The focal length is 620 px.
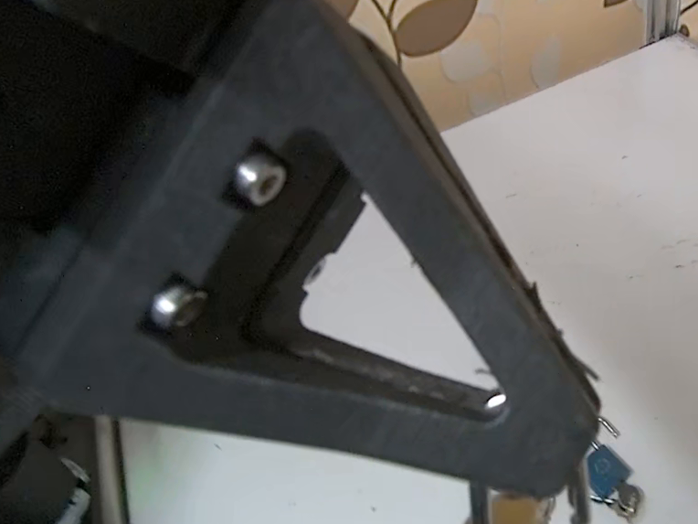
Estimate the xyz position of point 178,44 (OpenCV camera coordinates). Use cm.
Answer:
(-2.0, -2.6, 9.0)

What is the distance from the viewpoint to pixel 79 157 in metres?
0.104

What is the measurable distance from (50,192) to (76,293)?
0.014m

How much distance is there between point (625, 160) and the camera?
1.895 ft

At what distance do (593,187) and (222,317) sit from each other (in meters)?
0.524

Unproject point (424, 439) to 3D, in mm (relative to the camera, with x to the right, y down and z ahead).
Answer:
(13, 26, 98)

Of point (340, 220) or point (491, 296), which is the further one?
point (340, 220)

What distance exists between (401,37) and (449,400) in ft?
2.167

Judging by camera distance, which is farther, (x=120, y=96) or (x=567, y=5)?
(x=567, y=5)

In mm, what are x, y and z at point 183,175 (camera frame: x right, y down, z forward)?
(-21, -11, 96)

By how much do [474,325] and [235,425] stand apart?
0.125ft

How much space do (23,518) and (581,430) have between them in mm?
424

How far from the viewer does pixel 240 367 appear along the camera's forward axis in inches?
4.07

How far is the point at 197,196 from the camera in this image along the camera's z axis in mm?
98

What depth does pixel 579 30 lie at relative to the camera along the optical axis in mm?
764

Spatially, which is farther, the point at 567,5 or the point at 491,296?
the point at 567,5

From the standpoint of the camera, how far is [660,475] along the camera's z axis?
0.354 m

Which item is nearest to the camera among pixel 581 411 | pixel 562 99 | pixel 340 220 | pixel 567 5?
pixel 581 411

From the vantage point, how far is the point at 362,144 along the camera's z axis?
0.092 metres

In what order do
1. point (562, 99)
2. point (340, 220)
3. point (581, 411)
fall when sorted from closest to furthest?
point (581, 411), point (340, 220), point (562, 99)

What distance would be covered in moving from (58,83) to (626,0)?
2.756 ft

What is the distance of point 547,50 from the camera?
2.518 ft

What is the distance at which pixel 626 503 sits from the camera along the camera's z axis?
1.133 ft
